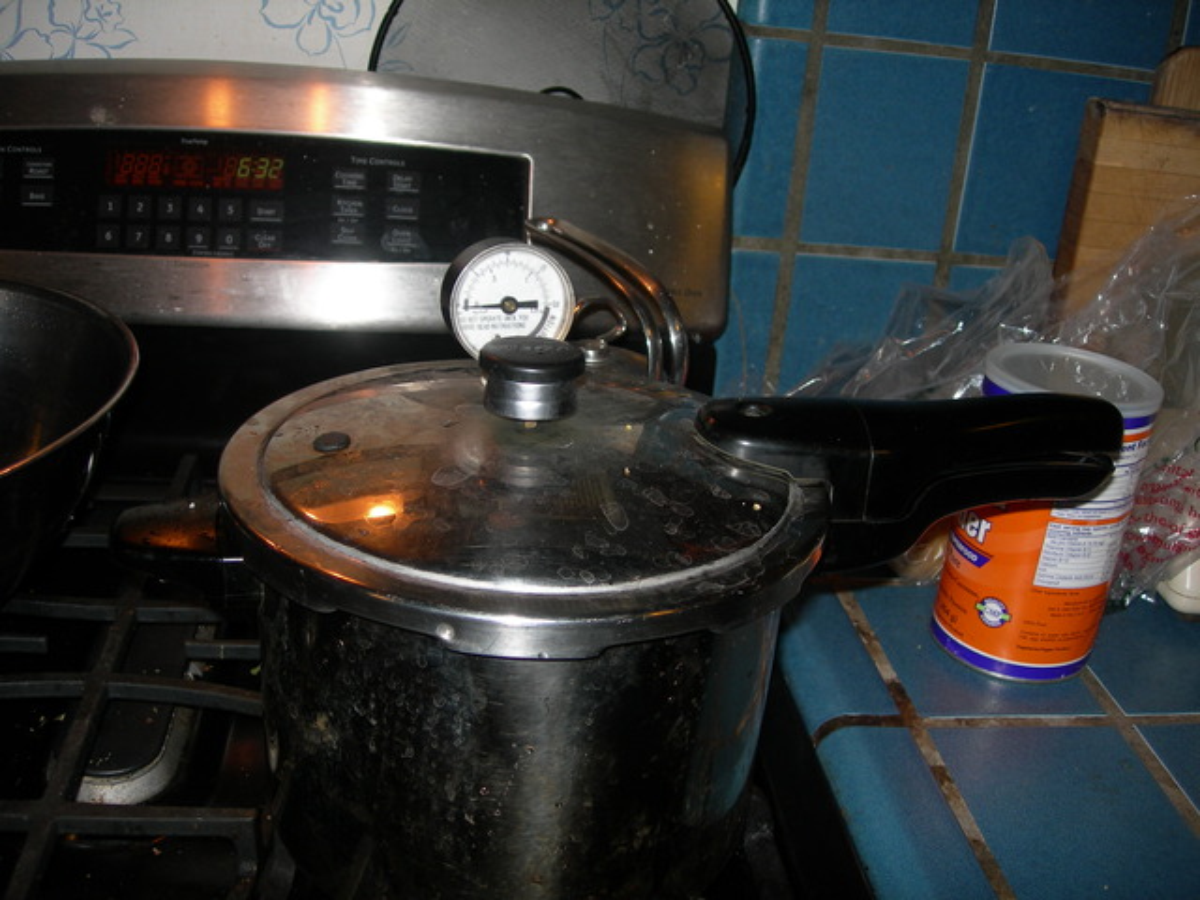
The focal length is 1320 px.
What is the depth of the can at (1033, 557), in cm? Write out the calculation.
Opposite edges: (1076, 347), (1004, 679)
Actual size: about 21.2 cm
Size in the image = sqrt((1076 - 1004)^2 + (679 - 347)^2) = 340 px
Depth = focal length * actual size / size in the image = 1320 * 21.2 / 340 = 82.3 cm
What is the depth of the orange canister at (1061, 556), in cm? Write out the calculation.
Opposite edges: (1082, 349), (993, 675)
Actual size: about 21.2 cm
Size in the image = sqrt((1082 - 993)^2 + (675 - 349)^2) = 338 px
Depth = focal length * actual size / size in the image = 1320 * 21.2 / 338 = 82.8 cm
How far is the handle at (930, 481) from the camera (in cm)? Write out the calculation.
Opposite edges: (699, 434), (1122, 432)
Actual size: about 18.3 cm
Size in the image = sqrt((1122 - 699)^2 + (434 - 432)^2) = 423 px
Depth = focal length * actual size / size in the image = 1320 * 18.3 / 423 = 57.1 cm
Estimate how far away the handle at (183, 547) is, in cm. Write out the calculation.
Opposite edges: (111, 546), (239, 546)
Actual size: about 4.8 cm
Size in the image = 239 - 111 = 128 px
Depth = focal length * actual size / size in the image = 1320 * 4.8 / 128 = 49.5 cm
